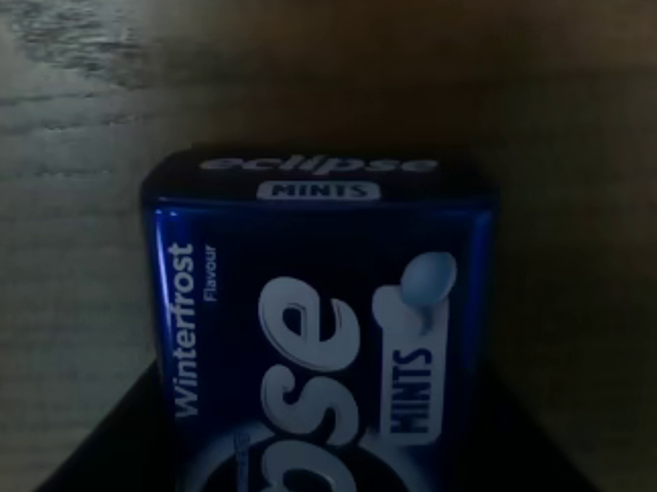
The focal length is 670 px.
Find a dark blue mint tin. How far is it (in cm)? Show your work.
Pixel: (320, 320)
Endpoints: (157, 331), (481, 331)
Size in the image = 481 - 157 = 324 px
Real size: about 3.3 cm
Depth = focal length * real size / size in the image = 670 * 3.3 / 324 = 6.8 cm
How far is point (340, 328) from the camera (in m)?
0.07
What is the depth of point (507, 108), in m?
0.09
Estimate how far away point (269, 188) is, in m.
0.07
